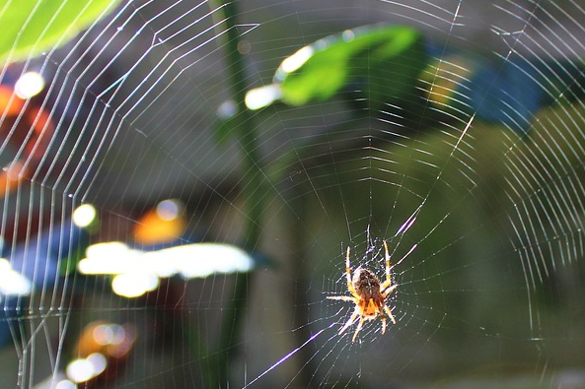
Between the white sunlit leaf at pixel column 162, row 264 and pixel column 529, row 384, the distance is 11.5 centimetres.
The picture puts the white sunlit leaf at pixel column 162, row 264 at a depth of 26.1 centimetres.
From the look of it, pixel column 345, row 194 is 36.6 centimetres from the camera.
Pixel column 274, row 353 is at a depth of 36.8 centimetres.
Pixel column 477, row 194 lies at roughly 33.7 centimetres from the camera.
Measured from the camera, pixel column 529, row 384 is 31.9 centimetres away.
